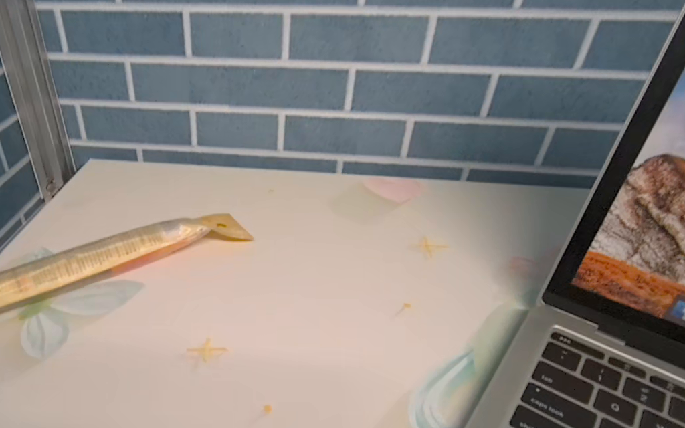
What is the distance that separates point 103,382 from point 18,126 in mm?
321

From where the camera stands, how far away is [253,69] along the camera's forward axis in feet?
1.48

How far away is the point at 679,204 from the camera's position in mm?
293

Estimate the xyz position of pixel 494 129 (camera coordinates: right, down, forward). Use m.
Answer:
(0.137, -0.071, 0.496)

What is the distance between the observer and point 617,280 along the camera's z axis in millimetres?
304

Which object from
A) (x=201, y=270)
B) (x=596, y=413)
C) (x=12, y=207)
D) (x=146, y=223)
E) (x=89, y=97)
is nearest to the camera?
(x=596, y=413)

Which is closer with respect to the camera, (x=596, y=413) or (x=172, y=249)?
(x=596, y=413)

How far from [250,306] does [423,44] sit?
0.28 metres

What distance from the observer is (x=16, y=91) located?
40.2 cm

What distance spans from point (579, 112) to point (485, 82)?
9.3 centimetres

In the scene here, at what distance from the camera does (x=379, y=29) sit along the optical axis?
444mm

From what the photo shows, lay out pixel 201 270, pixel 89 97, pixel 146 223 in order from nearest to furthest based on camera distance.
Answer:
1. pixel 201 270
2. pixel 146 223
3. pixel 89 97

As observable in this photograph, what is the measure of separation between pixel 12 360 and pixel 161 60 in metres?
0.31

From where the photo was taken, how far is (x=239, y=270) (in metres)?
0.32

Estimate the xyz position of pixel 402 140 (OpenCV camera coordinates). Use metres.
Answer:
(0.053, -0.065, 0.494)

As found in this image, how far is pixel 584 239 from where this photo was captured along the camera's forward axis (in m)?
0.31

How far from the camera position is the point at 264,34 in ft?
1.44

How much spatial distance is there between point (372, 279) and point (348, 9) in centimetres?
23.5

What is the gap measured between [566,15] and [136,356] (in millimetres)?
430

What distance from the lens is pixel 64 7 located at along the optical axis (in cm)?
41.4

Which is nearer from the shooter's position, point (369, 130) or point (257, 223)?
point (257, 223)

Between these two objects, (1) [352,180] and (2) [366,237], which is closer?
(2) [366,237]

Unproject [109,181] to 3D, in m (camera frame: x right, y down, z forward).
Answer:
(-0.230, -0.031, 0.412)
